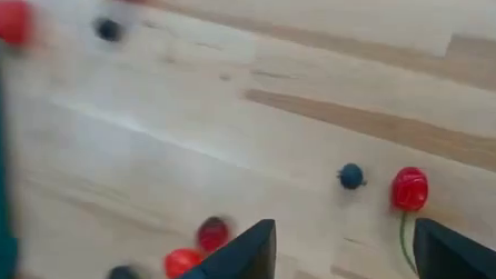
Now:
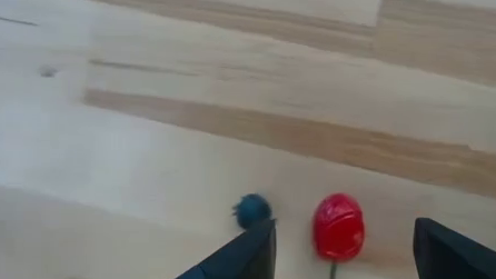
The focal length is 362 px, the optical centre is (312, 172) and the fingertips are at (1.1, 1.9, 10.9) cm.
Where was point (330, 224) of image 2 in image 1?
[403, 184]
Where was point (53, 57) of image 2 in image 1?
[229, 68]
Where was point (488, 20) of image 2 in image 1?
out of view
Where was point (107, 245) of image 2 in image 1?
[248, 192]
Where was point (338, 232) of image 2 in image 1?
[409, 190]
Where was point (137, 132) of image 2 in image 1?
[279, 120]
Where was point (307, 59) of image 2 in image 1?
[398, 76]
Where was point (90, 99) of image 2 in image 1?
[251, 96]
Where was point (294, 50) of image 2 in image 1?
[389, 70]
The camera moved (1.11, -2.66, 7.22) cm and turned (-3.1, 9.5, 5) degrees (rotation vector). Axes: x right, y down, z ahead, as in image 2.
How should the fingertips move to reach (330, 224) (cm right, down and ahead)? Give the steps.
Same point in image 1: (403, 184)
Lens distortion: small
Corrected for the turn = (403, 184) rotated by (3.1, -9.5, -5) degrees = (341, 159)
Shift in y = 159 − 224 = -65 px
Pixels from centre = 159 − 172 = -13 px
Depth = (focal length × move down − pixels from centre × move ahead) ÷ shift = (362 × (-2.66) − (-13) × 7.22) ÷ (-65) = (-962.92 − (-93.86)) ÷ (-65) = -869.06 ÷ (-65) = 13.4 cm
Right of the camera = (x − centre x) × depth ÷ focal length = (330 − 312) × 13.4 ÷ 362 = 0.7 cm
Down from the camera = (y − centre y) × depth ÷ focal length = (224 − 172) × 13.4 ÷ 362 = 1.9 cm
Offset = (right, down, depth) − fingertips = (0.7, 1.9, 13.4) − (1.1, 1.9, 10.9) = (-0.4, 0.0, 2.5) cm
If I closed now, would that point be between the fingertips? no
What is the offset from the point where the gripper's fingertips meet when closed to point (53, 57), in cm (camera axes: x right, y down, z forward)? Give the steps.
Same point in image 1: (229, 68)
Lens distortion: small
Corrected for the turn = (229, 68) rotated by (3.1, -9.5, -5) degrees = (150, 51)
Shift in x = 150 − 53 = 97 px
Pixels from centre = 150 − 312 = -162 px
Depth = (focal length × move right − pixels from centre × move ahead) ÷ shift = (362 × 1.11 − (-162) × 7.22) ÷ 97 = (401.82 − (-1169.64)) ÷ 97 = 1571.46 ÷ 97 = 16.2 cm
Right of the camera ≈ -11.8 cm
Down from the camera ≈ -5.3 cm
Offset = (right, down, depth) − fingertips = (-11.8, -5.3, 16.2) − (1.1, 1.9, 10.9) = (-12.9, -7.2, 5.3) cm
If I closed now, would that point be between the fingertips? no
